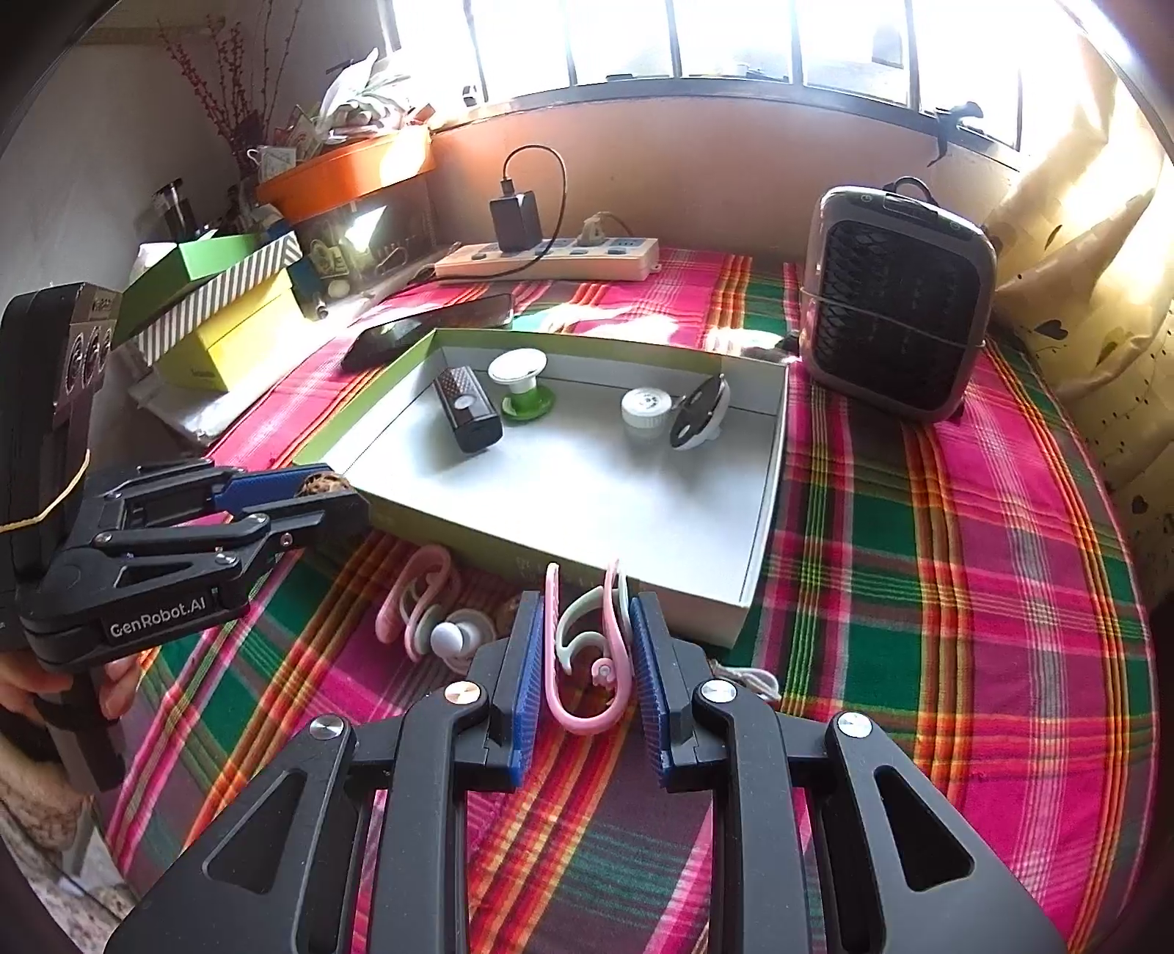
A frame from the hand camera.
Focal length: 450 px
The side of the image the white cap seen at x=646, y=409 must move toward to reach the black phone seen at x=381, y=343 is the left.
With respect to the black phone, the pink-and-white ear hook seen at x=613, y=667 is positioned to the right in the frame.
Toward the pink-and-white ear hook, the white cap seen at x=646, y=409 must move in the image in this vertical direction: down.
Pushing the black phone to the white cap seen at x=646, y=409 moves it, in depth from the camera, closer
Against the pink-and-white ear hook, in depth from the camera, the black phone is farther.
